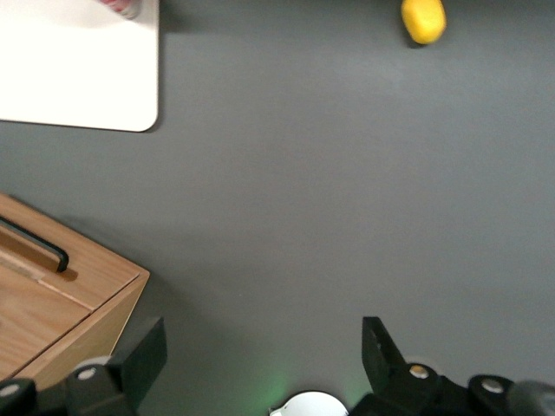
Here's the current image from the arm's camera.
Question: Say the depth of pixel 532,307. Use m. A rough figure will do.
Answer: 0.64 m

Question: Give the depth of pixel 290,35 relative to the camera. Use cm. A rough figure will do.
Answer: 55 cm

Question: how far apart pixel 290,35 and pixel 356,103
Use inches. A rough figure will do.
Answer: 6 in

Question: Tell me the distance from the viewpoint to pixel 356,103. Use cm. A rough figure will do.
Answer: 57 cm

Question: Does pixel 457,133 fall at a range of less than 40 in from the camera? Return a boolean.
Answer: true

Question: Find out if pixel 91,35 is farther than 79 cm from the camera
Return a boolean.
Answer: false

